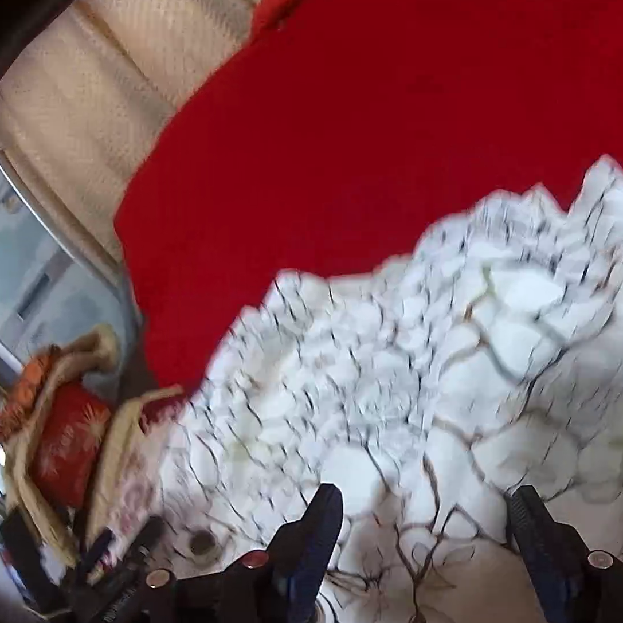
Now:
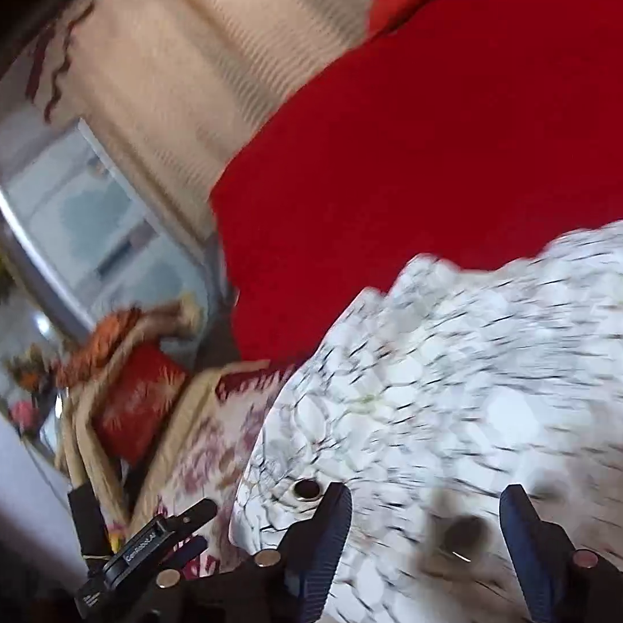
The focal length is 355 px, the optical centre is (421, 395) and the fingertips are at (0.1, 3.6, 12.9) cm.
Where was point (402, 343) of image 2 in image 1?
[271, 376]
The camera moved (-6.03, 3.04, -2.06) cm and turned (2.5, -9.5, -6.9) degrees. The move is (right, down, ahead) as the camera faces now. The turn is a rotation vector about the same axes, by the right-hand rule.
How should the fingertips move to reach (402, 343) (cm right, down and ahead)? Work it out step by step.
Same point in image 1: (271, 376)
Lens distortion: too large to triangulate
Depth by eye ≈ 31.9 cm
Right of the camera = (x - centre x) × depth / focal length = (402 - 421) × 31.9 / 355 = -1.7 cm
Down from the camera = (y - centre y) × depth / focal length = (343 - 395) × 31.9 / 355 = -4.7 cm
From the fingertips = (right, down, depth) - fingertips = (-1.7, -4.7, 31.9) - (0.1, 3.6, 12.9) = (-1.8, -8.3, 19.0) cm
Between the fingers? no
